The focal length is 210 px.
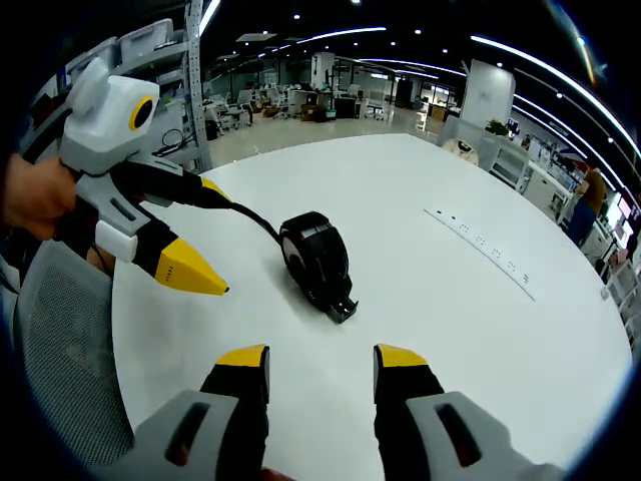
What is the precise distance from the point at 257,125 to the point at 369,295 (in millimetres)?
4810

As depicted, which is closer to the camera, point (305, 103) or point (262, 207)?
point (262, 207)

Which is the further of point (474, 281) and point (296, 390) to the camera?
point (474, 281)

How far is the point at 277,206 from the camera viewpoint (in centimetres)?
36.3

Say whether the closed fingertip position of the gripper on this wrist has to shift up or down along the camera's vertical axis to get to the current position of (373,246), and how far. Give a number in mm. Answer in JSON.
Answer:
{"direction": "up", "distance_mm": 64}

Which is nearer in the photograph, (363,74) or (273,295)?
(273,295)

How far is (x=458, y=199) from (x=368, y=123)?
4617 mm

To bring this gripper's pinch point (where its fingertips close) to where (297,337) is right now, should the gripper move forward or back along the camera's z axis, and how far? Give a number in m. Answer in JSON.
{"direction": "forward", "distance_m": 0.076}

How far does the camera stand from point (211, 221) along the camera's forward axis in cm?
32.9

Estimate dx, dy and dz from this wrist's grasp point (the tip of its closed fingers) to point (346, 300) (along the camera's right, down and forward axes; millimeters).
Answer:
(18, -8, 87)

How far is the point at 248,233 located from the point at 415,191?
356 mm

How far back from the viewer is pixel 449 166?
59.8 cm

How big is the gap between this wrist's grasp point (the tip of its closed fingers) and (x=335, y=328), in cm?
8.8

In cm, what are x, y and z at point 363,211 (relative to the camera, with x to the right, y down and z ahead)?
(6.7, -6.2, 36.1)

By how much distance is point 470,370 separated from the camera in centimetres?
16.6

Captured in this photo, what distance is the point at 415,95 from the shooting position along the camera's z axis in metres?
4.579

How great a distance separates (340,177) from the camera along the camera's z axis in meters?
0.454

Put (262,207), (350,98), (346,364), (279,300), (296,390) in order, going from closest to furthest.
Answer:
(296,390), (346,364), (279,300), (262,207), (350,98)

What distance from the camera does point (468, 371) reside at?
0.544 ft

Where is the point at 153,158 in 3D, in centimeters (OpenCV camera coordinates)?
(-15.9, -8.3, 13.7)

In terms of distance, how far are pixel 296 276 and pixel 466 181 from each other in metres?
0.598

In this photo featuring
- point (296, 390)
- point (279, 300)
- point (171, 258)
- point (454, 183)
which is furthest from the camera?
point (454, 183)

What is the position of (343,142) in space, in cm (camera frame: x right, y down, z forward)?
(6.3, -35.7, 65.9)

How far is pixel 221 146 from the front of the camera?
2.945m

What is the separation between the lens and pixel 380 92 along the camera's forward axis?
4.584m

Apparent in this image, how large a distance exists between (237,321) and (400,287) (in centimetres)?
19.6

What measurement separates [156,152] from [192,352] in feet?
3.558
